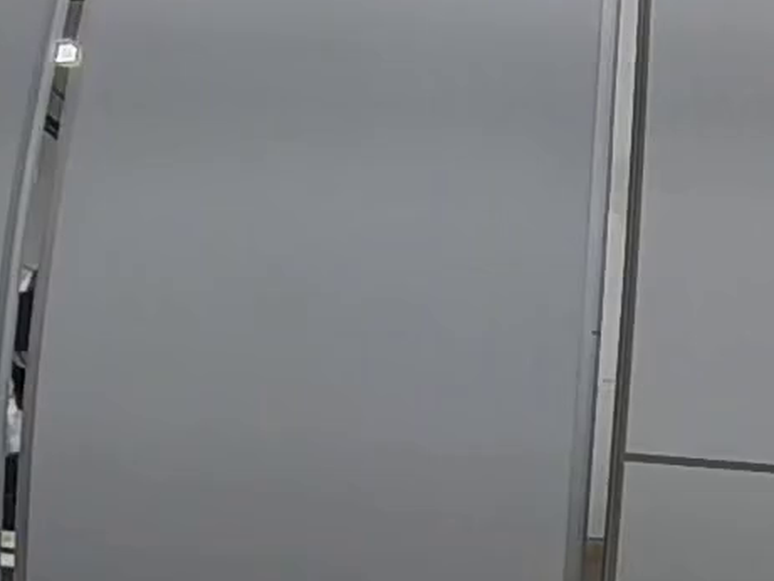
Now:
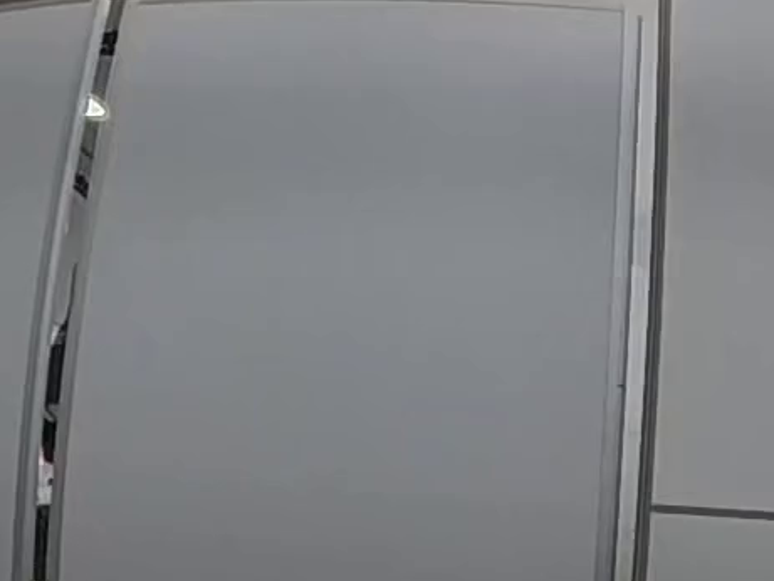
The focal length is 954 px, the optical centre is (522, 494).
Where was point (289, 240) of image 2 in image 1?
[261, 184]
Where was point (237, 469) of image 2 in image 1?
[207, 415]
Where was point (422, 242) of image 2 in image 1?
[395, 187]
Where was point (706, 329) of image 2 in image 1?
[682, 278]
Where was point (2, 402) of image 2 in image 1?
out of view
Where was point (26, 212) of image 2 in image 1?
out of view
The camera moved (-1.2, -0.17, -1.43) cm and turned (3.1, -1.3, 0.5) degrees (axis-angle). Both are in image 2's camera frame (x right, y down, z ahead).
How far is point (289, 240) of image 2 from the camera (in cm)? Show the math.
Same point in image 1: (261, 184)
Lens distortion: too large to triangulate
Estimated depth ≈ 158.8 cm
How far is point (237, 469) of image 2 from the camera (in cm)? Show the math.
Same point in image 1: (207, 415)
Lens distortion: too large to triangulate
Estimated depth ≈ 157.2 cm
